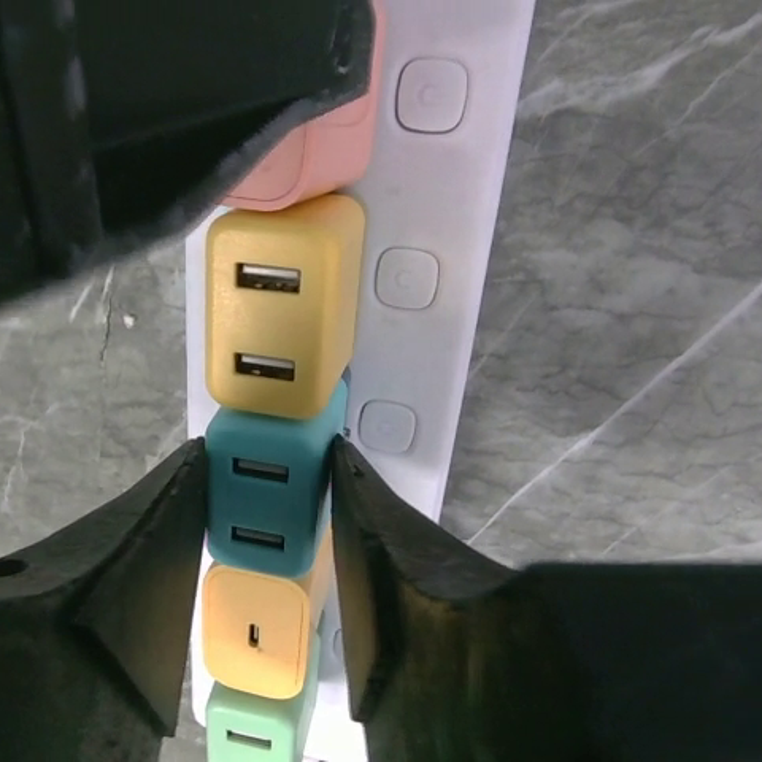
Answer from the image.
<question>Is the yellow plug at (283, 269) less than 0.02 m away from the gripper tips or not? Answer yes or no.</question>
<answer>No</answer>
